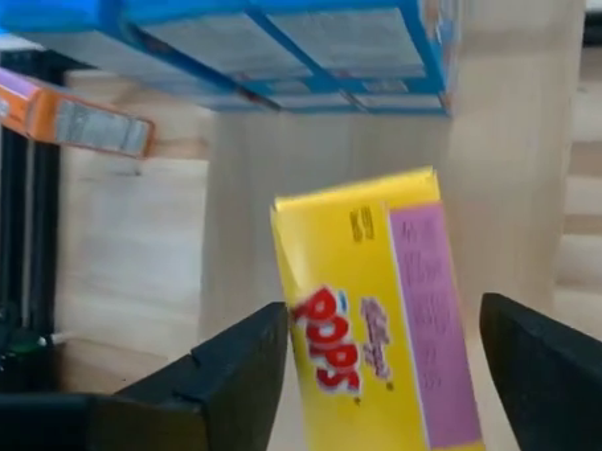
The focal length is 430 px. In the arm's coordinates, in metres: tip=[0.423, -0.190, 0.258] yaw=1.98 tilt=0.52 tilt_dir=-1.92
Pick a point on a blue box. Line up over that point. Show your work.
Blue box: at (215, 31)
Where the gripper would land: (385, 310)
Gap right in the picture ≈ -0.057 m
Gap up in the picture ≈ 0.082 m
Picture right, in the arm's axes = (cos(yaw), sin(yaw)) = (cos(1.98), sin(1.98)) = (-0.398, 0.917)
Picture up, in the arm's axes = (-sin(yaw), cos(yaw)) = (-0.917, -0.398)
Move = gap right × picture right + gap up × picture up = -0.057 × (-0.398, 0.917) + 0.082 × (-0.917, -0.398) = (-0.053, -0.085) m
Goal = tip + move = (0.423, -0.190) + (-0.053, -0.085) = (0.370, -0.275) m
Length of the move = √((-0.053)² + (-0.085)²) = 0.100 m
Lined up to begin with (within 0.02 m)? 0.100 ≥ 0.02, so no
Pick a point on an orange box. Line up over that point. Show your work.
Orange box: at (33, 106)
Where the gripper would land: (385, 310)
Gap right in the picture ≈ -0.336 m
Gap up in the picture ≈ 0.123 m
Picture right, in the arm's axes = (cos(yaw), sin(yaw)) = (cos(1.98), sin(1.98)) = (-0.398, 0.917)
Picture up, in the arm's axes = (-sin(yaw), cos(yaw)) = (-0.917, -0.398)
Move = gap right × picture right + gap up × picture up = -0.336 × (-0.398, 0.917) + 0.123 × (-0.917, -0.398) = (0.021, -0.357) m
Goal = tip + move = (0.423, -0.190) + (0.021, -0.357) = (0.444, -0.547) m
Length of the move = √(0.021² + (-0.357)²) = 0.358 m
Lined up to begin with (within 0.02 m)? 0.358 ≥ 0.02, so no
